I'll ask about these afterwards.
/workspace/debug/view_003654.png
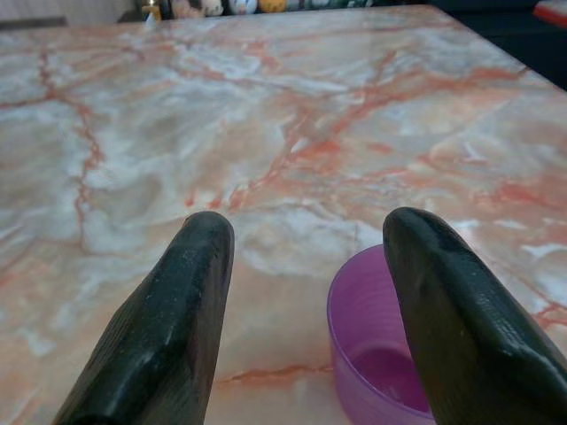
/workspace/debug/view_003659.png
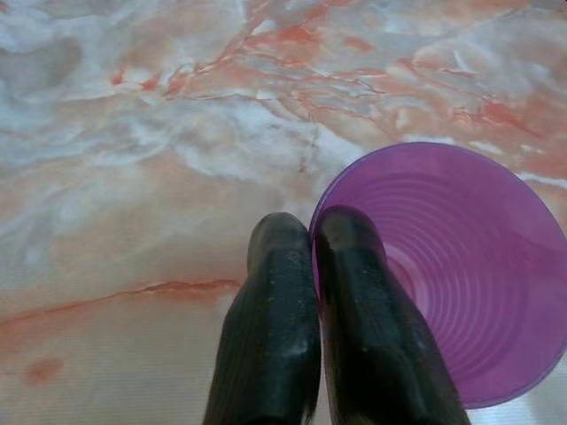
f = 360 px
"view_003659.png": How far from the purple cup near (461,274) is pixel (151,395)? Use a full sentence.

As the crow flies, pixel (151,395) to the purple cup near (461,274) is 13 cm.

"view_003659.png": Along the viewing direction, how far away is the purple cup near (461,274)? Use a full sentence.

Looking through the camera, the purple cup near (461,274) is about 14 cm away.

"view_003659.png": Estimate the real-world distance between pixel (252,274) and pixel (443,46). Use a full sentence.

The actual distance between pixel (252,274) and pixel (443,46) is close to 33 cm.

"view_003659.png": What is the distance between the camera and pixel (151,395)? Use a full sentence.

Pixel (151,395) lies at roughly 15 cm from the camera.

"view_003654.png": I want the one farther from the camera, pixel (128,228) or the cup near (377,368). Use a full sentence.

Measured from the camera, the farther of pixel (128,228) and the cup near (377,368) is pixel (128,228).

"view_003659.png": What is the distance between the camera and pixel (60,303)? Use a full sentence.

The distance from the camera to pixel (60,303) is 16 cm.

